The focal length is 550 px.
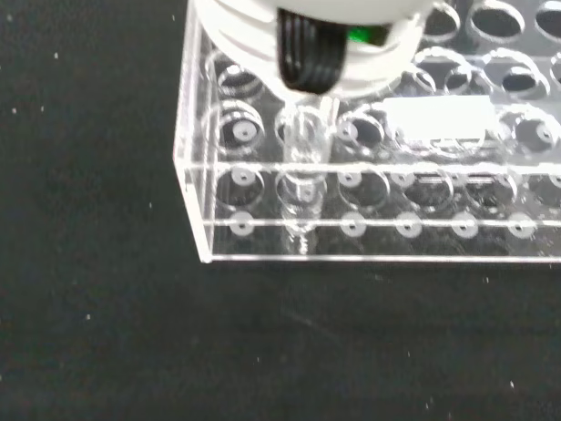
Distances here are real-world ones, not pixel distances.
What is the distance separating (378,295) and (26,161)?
0.550 ft

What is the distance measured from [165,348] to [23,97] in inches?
5.75

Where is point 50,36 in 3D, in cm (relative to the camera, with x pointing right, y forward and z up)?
(-11.9, 29.2, 9.0)

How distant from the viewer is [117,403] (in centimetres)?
20.5

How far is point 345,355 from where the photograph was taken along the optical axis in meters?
0.216

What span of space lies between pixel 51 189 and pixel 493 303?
19.5 cm

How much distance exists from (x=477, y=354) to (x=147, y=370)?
12.7 centimetres

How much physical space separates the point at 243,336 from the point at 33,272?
90mm

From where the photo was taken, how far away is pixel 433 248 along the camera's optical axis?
0.782 ft

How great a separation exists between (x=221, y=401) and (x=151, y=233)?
0.251 feet

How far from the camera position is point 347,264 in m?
0.235

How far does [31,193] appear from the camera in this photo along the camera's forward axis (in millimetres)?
247

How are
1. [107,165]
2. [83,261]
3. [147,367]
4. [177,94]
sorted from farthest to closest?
[177,94] → [107,165] → [83,261] → [147,367]

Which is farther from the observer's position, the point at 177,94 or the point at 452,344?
the point at 177,94

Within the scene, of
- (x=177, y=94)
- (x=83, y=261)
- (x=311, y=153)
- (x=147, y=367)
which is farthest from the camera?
(x=177, y=94)

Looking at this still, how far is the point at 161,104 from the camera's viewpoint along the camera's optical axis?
273mm

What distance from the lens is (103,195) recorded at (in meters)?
0.247

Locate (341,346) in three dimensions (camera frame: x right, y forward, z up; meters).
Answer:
(0.024, 0.218, -0.053)

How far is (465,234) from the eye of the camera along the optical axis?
0.788 feet

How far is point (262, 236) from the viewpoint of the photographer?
0.239 metres

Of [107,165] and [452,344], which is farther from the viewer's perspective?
[107,165]

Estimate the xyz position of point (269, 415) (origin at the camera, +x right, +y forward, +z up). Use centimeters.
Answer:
(-0.4, 20.5, -7.5)

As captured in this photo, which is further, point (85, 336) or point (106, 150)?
point (106, 150)
